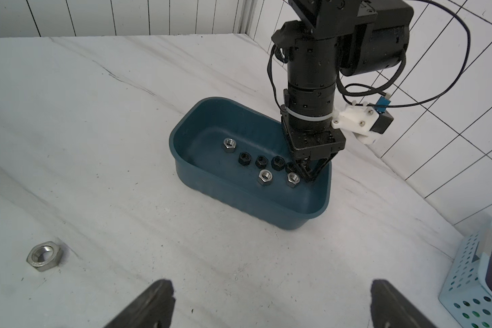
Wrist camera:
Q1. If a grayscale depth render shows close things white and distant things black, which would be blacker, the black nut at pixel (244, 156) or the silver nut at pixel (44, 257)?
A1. The black nut.

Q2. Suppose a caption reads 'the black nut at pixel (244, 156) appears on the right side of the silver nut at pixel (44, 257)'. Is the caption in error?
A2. No.

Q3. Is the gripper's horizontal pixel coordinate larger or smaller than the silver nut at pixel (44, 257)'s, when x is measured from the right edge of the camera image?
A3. Smaller.

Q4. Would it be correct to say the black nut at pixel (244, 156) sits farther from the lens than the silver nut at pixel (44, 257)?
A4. Yes.

